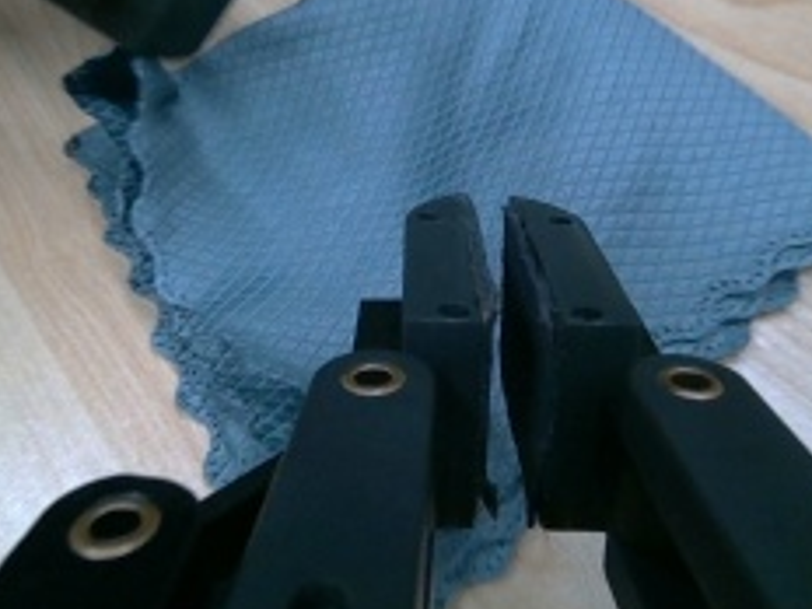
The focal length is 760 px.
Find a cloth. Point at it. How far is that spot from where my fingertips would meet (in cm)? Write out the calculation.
Where the fingertips would meet: at (486, 282), depth ≈ 11.2 cm
Cloth: at (474, 96), depth ≈ 15.5 cm
Forward = object depth - fingertip depth = 15.5 - 11.2 = 4.3 cm
Right of the fingertips ≈ 0.1 cm
Down from the fingertips ≈ -3.5 cm
Straight-line distance = √(forward² + right² + down²) = √(4.3² + 0.1² + (-3.5)²) = 5.5 cm
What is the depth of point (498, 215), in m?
0.14
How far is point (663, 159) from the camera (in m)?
0.14
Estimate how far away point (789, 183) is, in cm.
14.3
